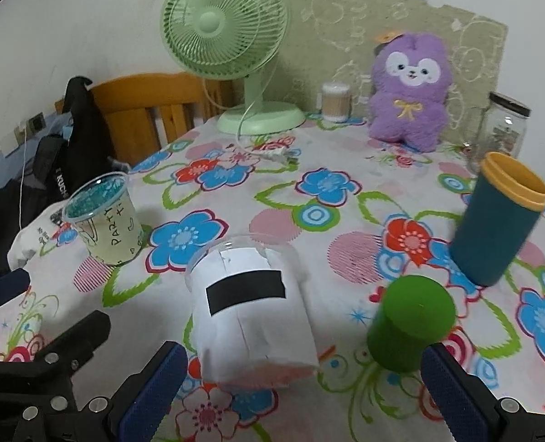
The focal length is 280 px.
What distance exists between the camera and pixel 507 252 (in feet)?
0.557

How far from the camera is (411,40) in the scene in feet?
1.230

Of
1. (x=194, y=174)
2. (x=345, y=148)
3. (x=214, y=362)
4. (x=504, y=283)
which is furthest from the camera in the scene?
(x=345, y=148)

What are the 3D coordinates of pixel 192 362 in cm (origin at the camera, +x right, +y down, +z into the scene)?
(-5.8, 9.6, 17.3)

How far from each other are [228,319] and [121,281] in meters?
0.166

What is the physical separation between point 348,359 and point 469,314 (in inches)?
4.42

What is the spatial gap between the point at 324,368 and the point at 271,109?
495 millimetres

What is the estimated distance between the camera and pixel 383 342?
0.493 feet

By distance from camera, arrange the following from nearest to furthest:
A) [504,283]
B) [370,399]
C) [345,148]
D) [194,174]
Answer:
[370,399] → [504,283] → [194,174] → [345,148]

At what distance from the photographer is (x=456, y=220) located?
0.273m

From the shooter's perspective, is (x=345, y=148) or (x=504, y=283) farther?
(x=345, y=148)

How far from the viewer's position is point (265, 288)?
0.462 feet

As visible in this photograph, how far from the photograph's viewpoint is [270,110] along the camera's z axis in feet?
1.731

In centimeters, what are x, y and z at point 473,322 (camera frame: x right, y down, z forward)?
(16.1, 7.6, 17.2)

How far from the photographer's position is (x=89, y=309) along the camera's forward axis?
0.702 feet

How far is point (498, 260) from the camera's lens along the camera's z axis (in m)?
0.178

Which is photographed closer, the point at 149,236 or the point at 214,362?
the point at 214,362

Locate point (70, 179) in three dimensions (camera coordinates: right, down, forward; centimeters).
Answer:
(-67.1, -16.7, 75.0)

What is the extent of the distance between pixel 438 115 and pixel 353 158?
0.572 feet

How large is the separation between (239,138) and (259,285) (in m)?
0.385

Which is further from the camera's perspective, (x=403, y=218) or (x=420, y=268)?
(x=403, y=218)

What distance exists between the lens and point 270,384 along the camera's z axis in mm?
141

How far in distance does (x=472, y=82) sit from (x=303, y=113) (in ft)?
1.171
